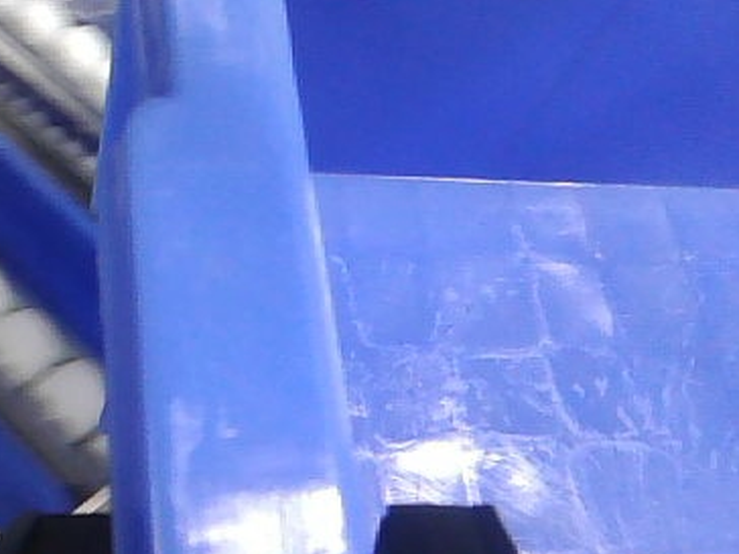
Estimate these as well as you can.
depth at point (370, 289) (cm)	31
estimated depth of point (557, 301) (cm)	33
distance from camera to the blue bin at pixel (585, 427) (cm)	31
